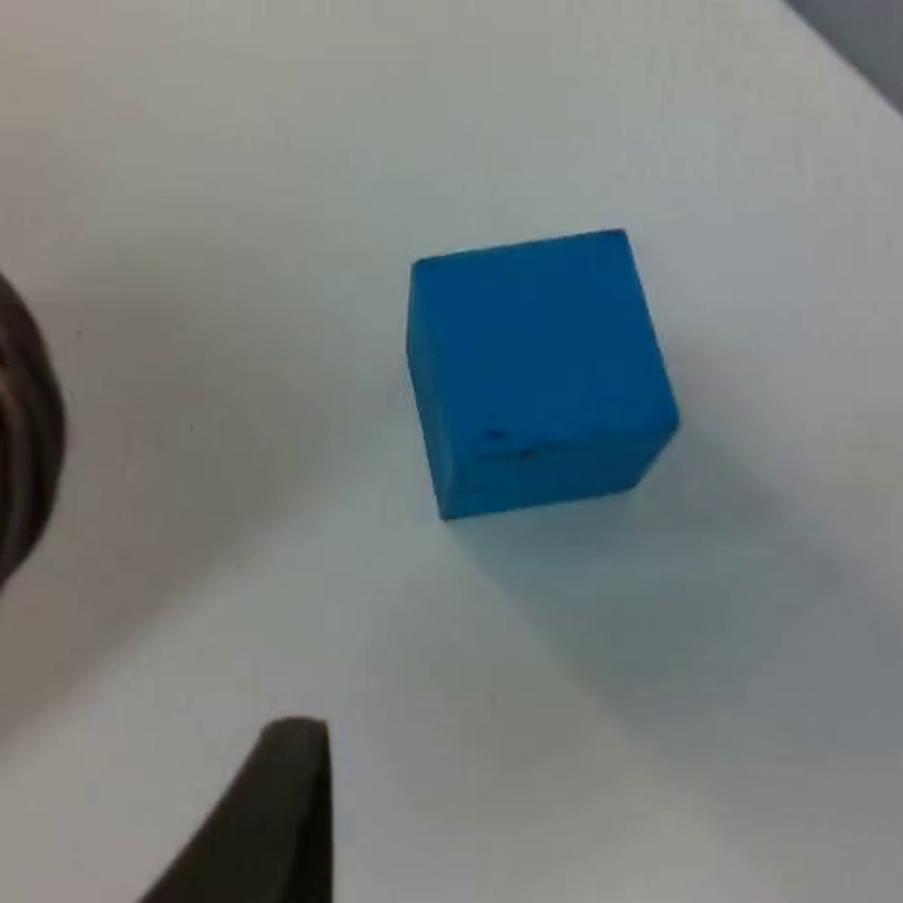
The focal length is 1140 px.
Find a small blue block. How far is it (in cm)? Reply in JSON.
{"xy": [538, 367], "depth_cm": 25.5}
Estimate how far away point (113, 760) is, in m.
0.272
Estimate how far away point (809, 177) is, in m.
0.349
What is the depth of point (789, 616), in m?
0.299
